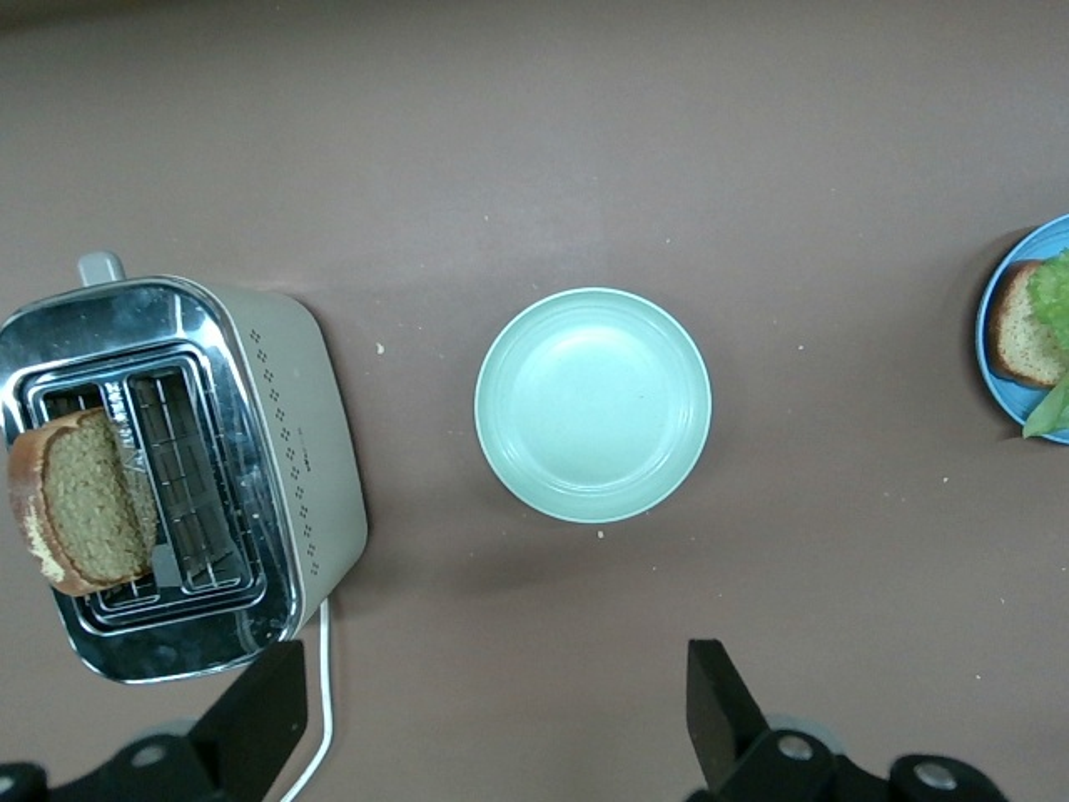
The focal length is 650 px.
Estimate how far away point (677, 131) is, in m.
0.54
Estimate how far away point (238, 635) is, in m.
0.40
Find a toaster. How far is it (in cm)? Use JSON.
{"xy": [212, 380], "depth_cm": 38.1}
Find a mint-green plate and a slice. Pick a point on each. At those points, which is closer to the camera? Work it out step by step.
Mint-green plate: at (592, 391), depth: about 55.8 cm
Slice: at (84, 508), depth: about 36.7 cm
Depths: 36.7 < 55.8
Answer: slice
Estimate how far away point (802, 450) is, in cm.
57.1
